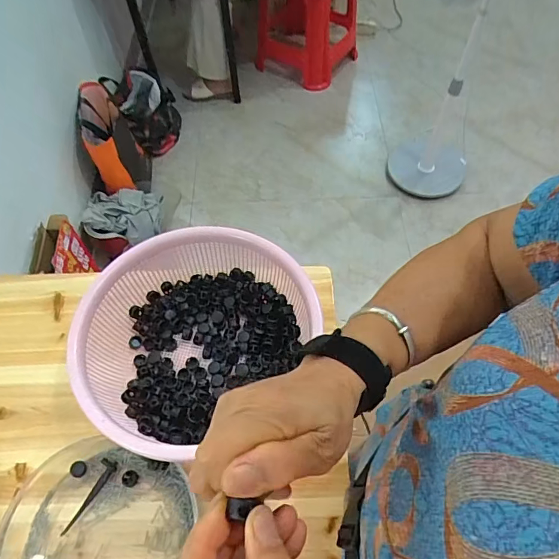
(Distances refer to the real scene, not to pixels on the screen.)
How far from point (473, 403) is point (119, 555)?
1.427 feet

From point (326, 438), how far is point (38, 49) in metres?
1.572

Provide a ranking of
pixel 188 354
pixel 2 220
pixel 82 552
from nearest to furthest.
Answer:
pixel 82 552
pixel 188 354
pixel 2 220

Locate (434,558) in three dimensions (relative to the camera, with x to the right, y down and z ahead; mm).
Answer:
(79, 141, 227)

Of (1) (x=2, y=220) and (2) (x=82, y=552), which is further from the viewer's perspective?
(1) (x=2, y=220)

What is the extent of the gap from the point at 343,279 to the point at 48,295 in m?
1.091

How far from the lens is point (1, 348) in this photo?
1.995ft

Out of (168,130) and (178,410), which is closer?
(178,410)

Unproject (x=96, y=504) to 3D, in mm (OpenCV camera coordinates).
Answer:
(-205, 252, 502)

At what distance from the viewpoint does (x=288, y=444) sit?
228 mm

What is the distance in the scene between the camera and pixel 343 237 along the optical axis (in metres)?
1.747

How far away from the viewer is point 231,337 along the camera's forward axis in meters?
0.599

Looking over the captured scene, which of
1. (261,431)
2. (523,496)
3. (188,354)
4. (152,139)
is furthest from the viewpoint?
(152,139)

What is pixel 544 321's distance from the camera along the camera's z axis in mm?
223

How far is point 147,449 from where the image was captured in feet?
1.449

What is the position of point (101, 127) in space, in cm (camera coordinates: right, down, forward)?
(-60.4, -51.4, 152.1)

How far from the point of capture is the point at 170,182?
168.9cm

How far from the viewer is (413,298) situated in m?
0.338

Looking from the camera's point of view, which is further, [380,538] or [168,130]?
[168,130]

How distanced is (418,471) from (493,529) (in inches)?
3.99

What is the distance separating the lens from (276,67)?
203.7 cm

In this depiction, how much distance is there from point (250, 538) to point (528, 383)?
5.76 inches

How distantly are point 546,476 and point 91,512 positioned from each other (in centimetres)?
48.3
